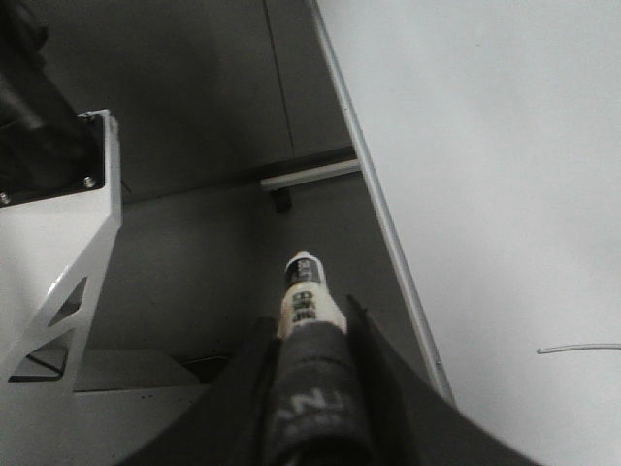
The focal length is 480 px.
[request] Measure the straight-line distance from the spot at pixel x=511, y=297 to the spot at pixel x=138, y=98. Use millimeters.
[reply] Somewhere around 801 mm.
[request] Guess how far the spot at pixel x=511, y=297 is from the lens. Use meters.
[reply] Somewhere near 0.338 m.
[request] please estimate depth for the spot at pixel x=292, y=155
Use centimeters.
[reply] Its depth is about 115.5 cm.
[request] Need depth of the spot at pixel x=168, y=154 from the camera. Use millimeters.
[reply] Somewhere near 1110 mm.
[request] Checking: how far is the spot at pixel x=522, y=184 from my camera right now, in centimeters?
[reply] The spot at pixel x=522, y=184 sits about 33.9 cm away.
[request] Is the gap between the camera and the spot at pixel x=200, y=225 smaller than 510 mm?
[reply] No
